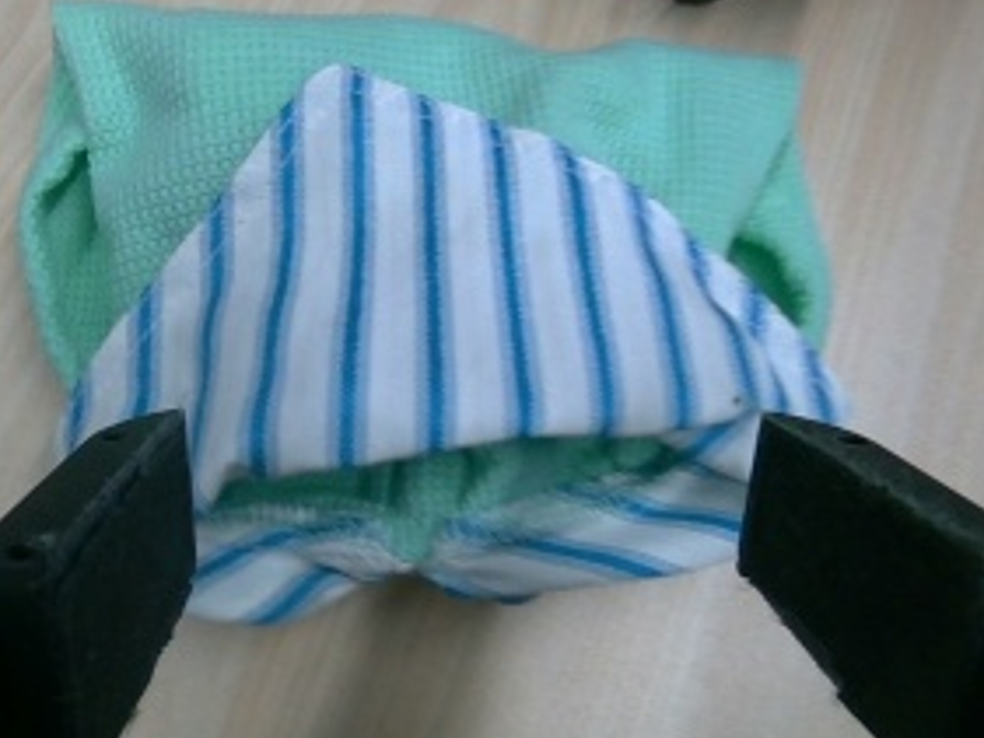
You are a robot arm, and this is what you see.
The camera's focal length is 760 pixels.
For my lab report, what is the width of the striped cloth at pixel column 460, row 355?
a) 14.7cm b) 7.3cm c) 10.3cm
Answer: c
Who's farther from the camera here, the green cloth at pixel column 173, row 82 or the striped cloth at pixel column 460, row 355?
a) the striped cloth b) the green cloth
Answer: b
